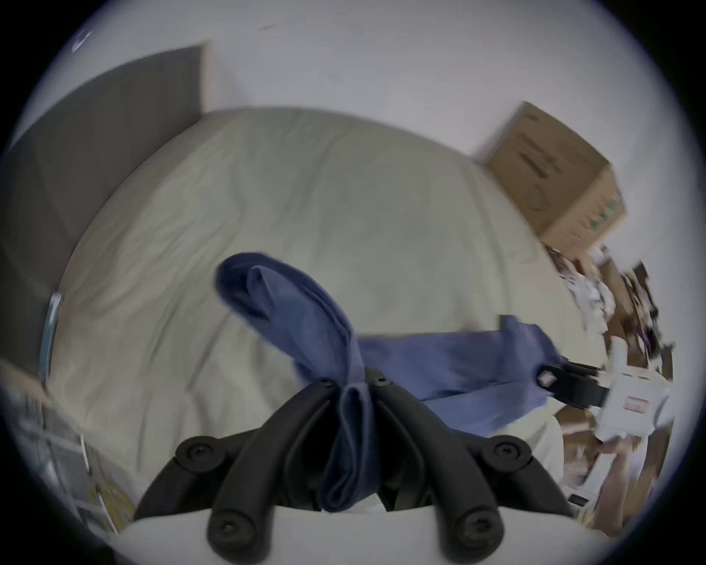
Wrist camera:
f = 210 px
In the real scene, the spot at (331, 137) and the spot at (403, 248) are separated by 46.8 cm, point to point.
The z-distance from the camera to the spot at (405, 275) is 32.9 cm.
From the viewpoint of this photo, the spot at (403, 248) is 35.9 cm away.
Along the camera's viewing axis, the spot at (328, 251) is 31.6 cm out.
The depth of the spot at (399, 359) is 25.2 cm.
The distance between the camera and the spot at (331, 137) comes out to 55.2 cm.
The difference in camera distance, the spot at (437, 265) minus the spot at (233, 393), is 17.4 cm.
